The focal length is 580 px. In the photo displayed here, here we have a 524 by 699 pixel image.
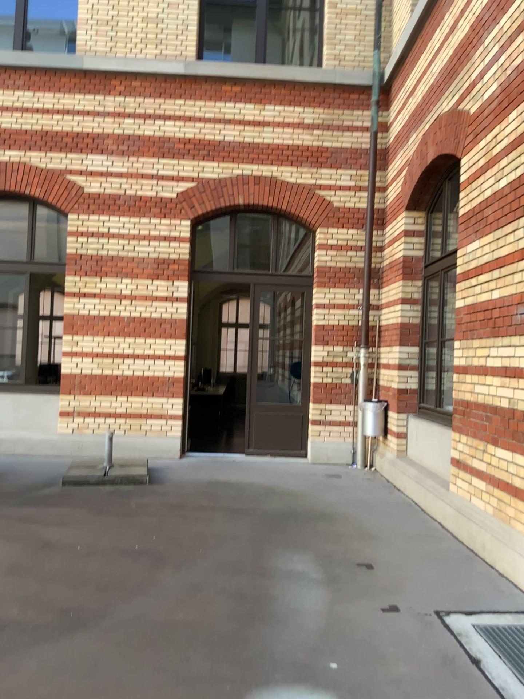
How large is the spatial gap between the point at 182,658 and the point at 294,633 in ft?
1.92

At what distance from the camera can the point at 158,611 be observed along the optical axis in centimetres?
312

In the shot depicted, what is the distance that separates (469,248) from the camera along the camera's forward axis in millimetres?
4648

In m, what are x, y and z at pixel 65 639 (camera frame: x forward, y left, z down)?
(2.79, 0.95, 1.40)

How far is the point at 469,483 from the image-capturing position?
453cm

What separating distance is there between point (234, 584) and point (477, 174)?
3484 millimetres

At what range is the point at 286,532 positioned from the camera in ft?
14.9

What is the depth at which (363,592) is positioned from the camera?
11.2ft

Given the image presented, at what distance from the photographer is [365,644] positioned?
2.80m

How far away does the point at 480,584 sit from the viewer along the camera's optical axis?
3533 millimetres

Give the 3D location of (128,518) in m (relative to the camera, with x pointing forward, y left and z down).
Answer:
(4.75, 1.10, 1.40)

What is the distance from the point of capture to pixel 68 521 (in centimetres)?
459

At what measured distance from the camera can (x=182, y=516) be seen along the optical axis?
4.88 meters

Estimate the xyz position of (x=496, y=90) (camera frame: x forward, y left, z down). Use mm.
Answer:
(4285, -1728, -1903)

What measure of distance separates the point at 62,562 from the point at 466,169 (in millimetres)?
4174

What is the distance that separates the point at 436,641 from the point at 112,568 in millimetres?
2011

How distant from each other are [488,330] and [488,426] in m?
0.71
